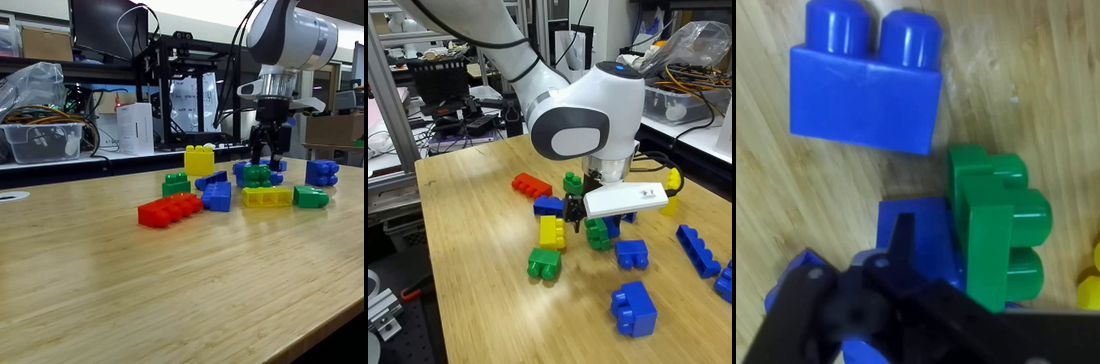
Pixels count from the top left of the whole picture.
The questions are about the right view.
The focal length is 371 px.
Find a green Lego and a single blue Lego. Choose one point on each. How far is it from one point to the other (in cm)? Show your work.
Green Lego: pixel (989, 227), depth ≈ 14.8 cm
Single blue Lego: pixel (865, 96), depth ≈ 15.6 cm
Difference across the image ≈ 7.4 cm
Depth difference = 15.6 - 14.8 = 0.8 cm
Straight-line distance = √(difference across the image² + depth difference²) = √(7.4² + 0.8²) = 7.4 cm
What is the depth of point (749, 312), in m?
0.261
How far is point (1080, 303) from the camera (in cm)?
23.7
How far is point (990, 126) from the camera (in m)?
0.200
